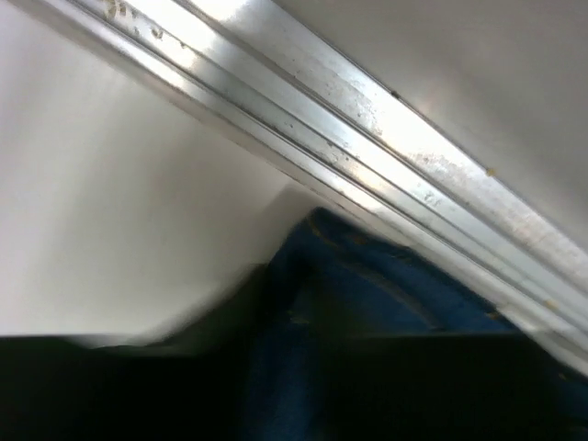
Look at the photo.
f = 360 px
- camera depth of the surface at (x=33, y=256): 0.14 m.
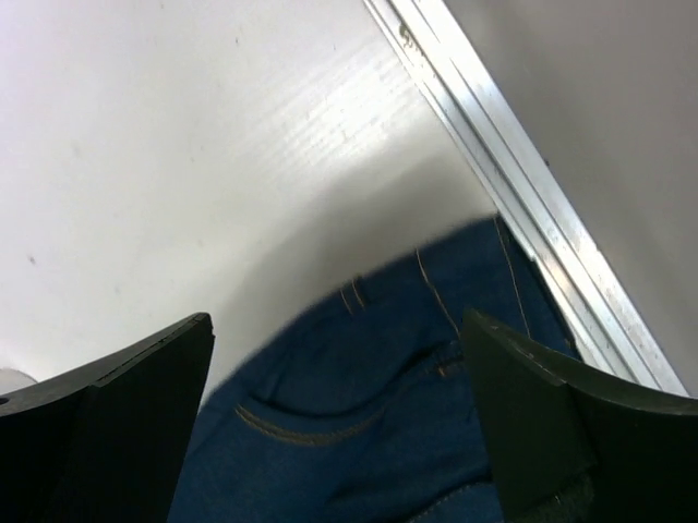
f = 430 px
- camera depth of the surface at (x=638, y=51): 0.23 m.
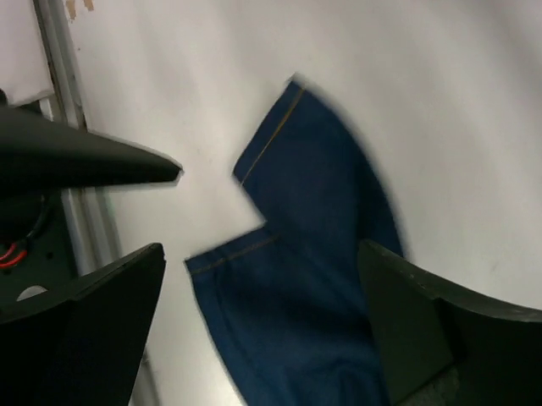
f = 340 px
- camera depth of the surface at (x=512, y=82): 0.27 m.
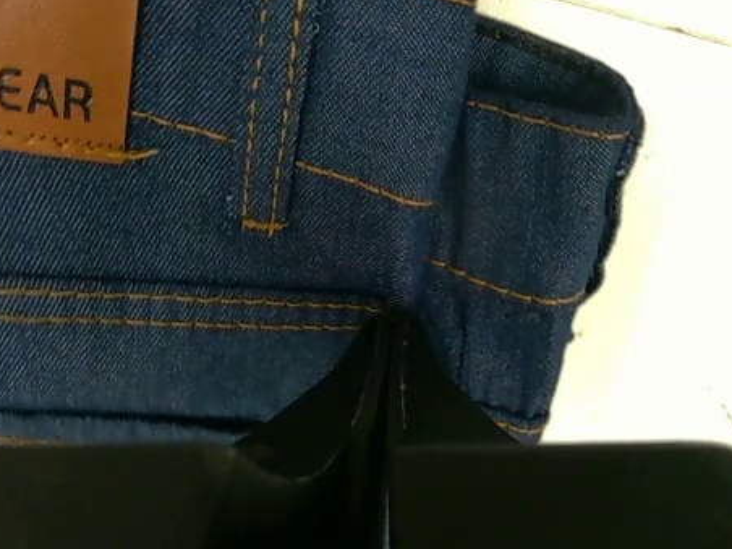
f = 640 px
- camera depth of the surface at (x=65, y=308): 0.14 m.
